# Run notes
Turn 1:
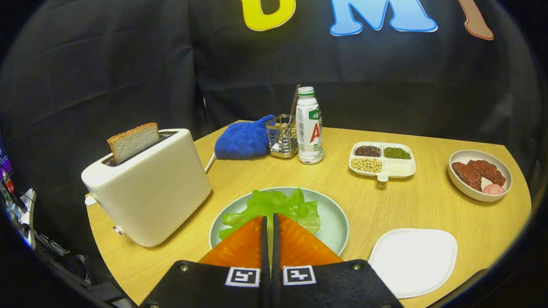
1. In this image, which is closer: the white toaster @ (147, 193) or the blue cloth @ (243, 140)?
The white toaster
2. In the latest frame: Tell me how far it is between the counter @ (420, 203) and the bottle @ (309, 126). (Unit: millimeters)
~310 millimeters
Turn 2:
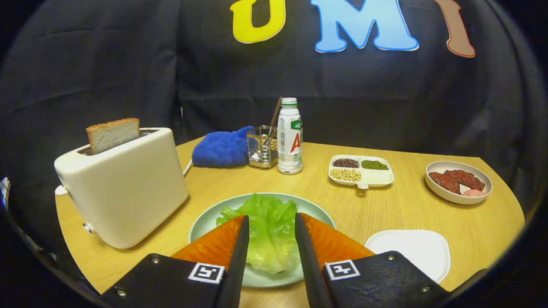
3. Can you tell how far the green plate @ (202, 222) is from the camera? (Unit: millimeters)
~266 millimeters
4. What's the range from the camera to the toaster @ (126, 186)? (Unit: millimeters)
~202 millimeters
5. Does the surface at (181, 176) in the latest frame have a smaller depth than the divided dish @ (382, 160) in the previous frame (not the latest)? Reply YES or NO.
YES
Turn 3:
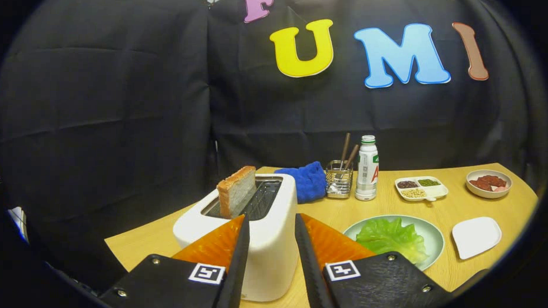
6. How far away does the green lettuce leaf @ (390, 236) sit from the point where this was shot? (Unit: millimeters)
~283 millimeters
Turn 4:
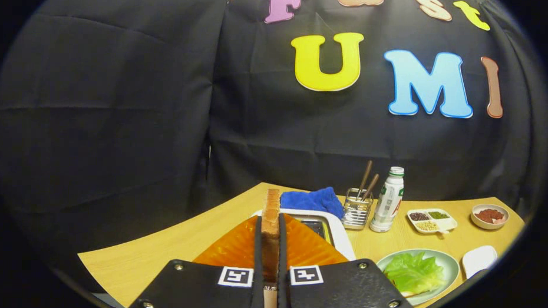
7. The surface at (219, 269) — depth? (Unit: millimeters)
~68 millimeters
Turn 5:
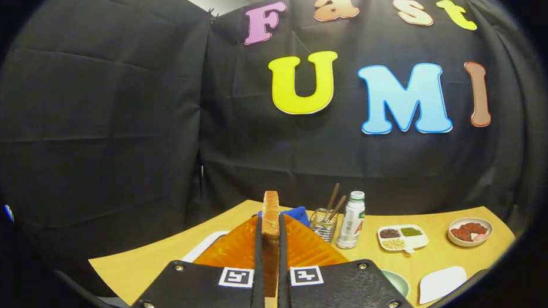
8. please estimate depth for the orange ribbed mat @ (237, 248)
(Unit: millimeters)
~97 millimeters
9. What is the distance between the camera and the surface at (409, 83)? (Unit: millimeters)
~534 millimeters
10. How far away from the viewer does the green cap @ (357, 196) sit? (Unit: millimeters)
~448 millimeters
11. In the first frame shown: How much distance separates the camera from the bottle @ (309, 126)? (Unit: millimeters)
~434 millimeters
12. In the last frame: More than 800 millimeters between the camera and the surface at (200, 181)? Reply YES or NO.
YES
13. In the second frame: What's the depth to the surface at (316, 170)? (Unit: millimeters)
~504 millimeters
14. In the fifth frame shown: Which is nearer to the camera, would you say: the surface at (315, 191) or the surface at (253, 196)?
The surface at (315, 191)
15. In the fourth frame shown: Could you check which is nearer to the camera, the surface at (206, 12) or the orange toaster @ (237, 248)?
The orange toaster @ (237, 248)
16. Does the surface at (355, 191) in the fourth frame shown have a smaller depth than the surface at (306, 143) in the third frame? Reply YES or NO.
YES
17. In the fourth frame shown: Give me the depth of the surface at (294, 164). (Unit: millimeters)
~793 millimeters
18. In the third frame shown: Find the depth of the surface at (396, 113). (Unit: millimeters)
~608 millimeters
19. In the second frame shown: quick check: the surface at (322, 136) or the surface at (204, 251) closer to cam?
The surface at (204, 251)
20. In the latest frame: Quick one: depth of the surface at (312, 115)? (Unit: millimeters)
~749 millimeters
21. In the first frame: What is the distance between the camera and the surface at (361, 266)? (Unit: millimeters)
~65 millimeters
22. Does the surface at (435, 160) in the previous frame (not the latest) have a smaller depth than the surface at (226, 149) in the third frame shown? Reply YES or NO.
YES
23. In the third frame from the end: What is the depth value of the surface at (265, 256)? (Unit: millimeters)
~138 millimeters
